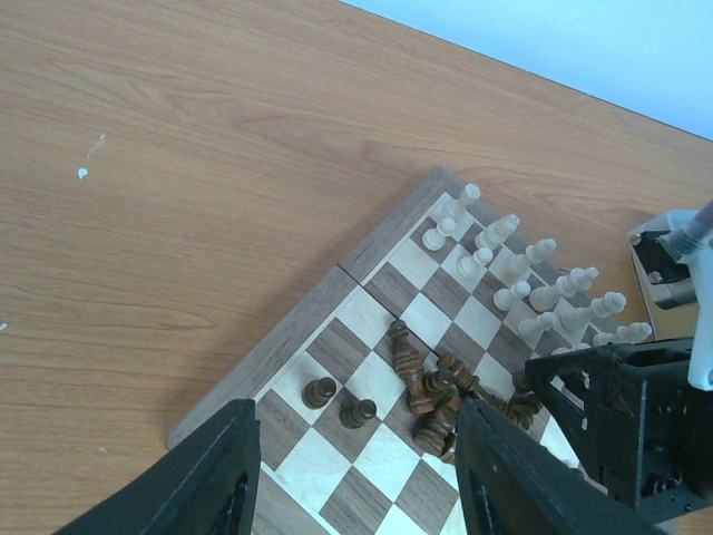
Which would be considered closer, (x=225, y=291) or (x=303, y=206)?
(x=225, y=291)

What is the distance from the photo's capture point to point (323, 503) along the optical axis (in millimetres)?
225

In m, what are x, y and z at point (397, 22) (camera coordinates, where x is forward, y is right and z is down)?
(0.483, 0.049, -0.275)

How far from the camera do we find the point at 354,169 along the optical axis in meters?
0.365

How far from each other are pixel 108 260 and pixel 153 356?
0.067 m

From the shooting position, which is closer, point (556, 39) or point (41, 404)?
point (41, 404)

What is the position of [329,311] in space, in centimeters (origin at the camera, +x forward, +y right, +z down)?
(27.2, -1.5, 2.7)

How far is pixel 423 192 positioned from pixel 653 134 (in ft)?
1.405

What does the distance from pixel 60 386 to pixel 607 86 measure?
685 mm

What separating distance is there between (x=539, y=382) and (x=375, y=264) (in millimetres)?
126

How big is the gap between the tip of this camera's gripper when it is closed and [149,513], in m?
0.051

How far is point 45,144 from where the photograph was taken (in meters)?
0.283

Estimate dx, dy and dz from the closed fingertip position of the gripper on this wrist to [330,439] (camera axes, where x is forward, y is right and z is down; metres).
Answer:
(0.144, -0.014, 0.059)

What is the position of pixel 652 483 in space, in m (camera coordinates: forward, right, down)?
(0.175, 0.122, 0.087)

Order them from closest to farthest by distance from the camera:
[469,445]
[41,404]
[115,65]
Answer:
1. [469,445]
2. [41,404]
3. [115,65]

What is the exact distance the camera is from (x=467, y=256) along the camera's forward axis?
32.1 centimetres

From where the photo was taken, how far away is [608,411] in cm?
19.0

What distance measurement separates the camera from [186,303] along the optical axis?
270 mm

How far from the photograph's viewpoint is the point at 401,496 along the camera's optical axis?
0.239m

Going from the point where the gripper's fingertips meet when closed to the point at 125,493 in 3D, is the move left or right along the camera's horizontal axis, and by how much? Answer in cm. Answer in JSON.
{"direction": "left", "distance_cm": 3.1}

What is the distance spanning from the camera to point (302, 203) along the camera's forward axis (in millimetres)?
333

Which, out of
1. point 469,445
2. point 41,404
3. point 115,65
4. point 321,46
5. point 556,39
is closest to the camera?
point 469,445

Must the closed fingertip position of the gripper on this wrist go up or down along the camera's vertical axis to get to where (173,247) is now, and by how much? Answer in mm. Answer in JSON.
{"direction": "up", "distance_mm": 48}

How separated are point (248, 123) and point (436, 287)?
0.196 m

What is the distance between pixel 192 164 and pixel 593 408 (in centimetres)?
29.1

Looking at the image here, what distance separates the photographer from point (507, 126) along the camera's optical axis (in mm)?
467

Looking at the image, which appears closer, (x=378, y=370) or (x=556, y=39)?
(x=378, y=370)
